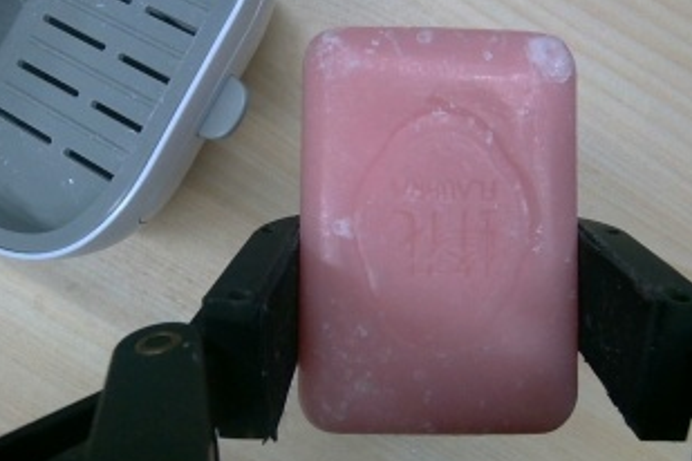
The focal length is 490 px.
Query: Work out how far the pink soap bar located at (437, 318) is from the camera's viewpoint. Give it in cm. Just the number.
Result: 8.3
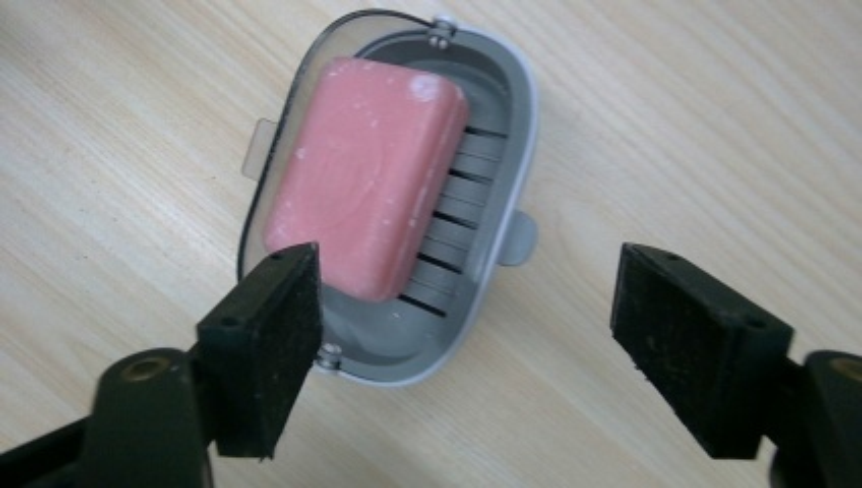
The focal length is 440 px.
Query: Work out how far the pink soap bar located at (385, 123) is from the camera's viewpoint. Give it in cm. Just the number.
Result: 15.8
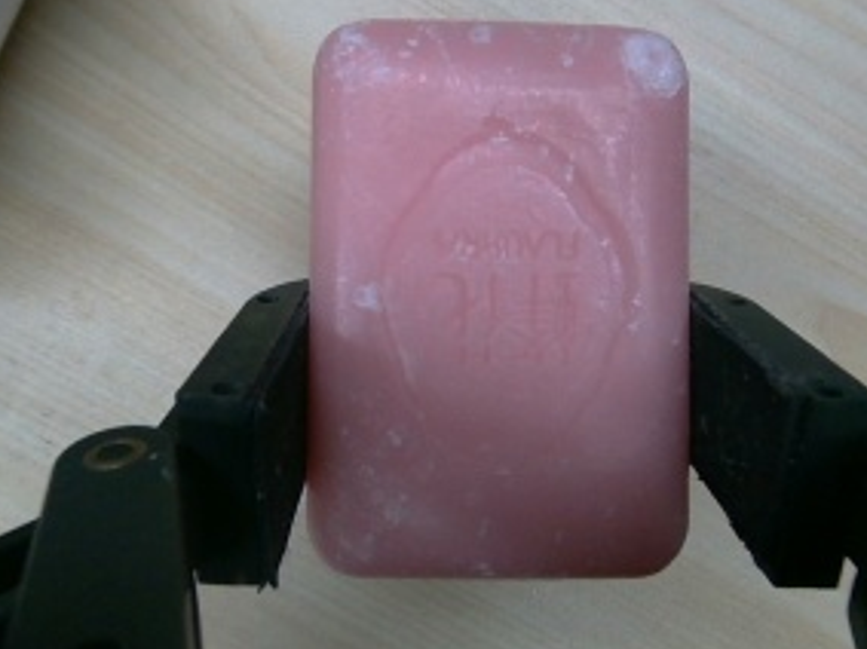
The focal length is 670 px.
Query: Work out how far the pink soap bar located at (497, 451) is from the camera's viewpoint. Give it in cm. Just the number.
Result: 8.3
